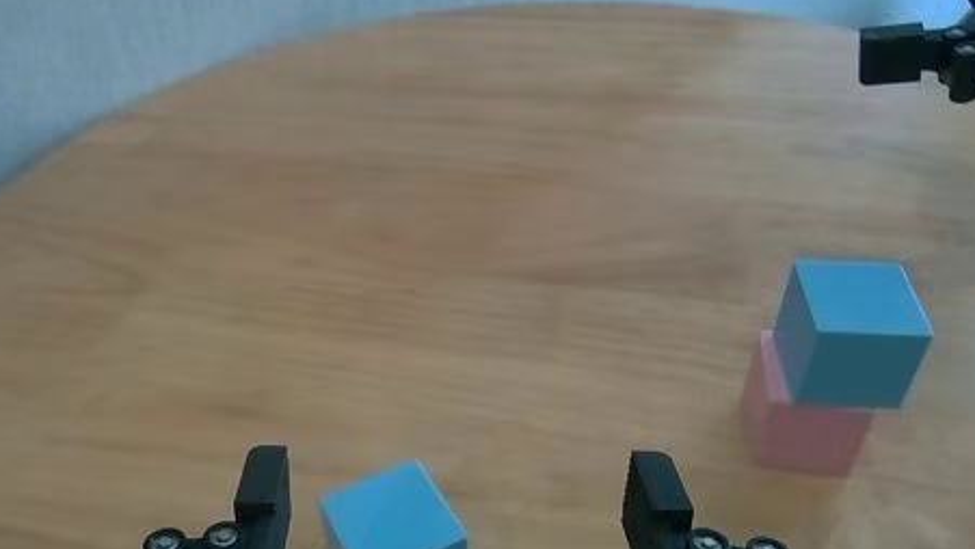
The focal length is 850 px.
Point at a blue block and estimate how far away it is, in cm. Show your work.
Location: (855, 331)
Edge pixels: (775, 333), (930, 333)
Span in the image = 930 − 775 = 155 px
True span ≈ 4.2 cm
Distance = focal length × true span / span in the image = 850 × 4.2 / 155 = 23.0 cm
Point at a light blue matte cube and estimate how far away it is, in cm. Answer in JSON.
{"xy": [398, 541], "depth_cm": 21.5}
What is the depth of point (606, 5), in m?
0.567
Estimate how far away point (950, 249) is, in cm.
34.4
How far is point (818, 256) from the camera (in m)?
0.346
